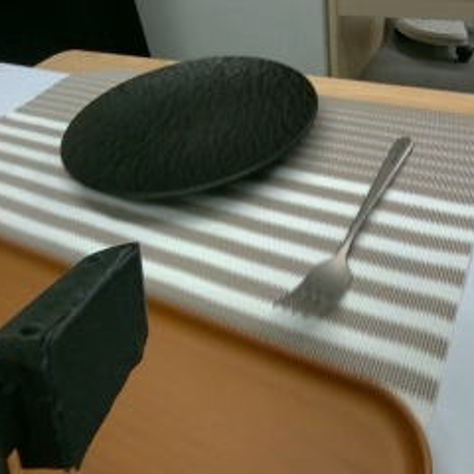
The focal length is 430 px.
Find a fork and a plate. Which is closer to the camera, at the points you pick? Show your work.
Fork: pixel (313, 299), depth ≈ 23.4 cm
Plate: pixel (184, 129), depth ≈ 36.2 cm
Comparison: 23.4 < 36.2
Answer: fork
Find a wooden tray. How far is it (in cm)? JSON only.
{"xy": [232, 407], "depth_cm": 19.5}
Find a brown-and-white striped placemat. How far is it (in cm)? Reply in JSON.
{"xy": [234, 241], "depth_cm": 27.2}
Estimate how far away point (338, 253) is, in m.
0.253
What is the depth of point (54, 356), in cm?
6.1
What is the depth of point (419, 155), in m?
0.315
